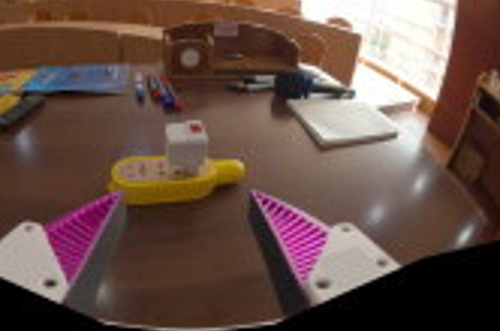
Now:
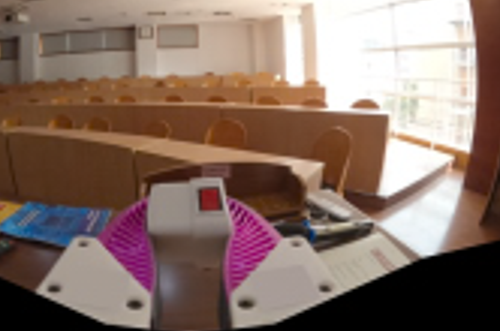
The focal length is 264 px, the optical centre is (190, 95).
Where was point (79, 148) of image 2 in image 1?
[64, 37]
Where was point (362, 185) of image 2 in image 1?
hidden
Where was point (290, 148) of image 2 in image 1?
hidden
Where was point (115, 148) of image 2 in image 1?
[102, 34]
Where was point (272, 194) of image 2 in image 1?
[269, 56]
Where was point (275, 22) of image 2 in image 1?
out of view
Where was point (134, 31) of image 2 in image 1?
out of view
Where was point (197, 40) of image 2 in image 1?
out of view
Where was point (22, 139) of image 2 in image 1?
[4, 36]
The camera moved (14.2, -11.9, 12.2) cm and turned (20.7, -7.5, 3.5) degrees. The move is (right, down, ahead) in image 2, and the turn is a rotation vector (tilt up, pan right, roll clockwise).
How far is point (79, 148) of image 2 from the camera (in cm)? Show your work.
In image 1: (64, 37)
Lens distortion: too large to triangulate
Estimated depth ~ 209.6 cm
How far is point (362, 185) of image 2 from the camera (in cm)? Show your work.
In image 1: hidden, so can't triangulate
Estimated depth ~ 209.5 cm
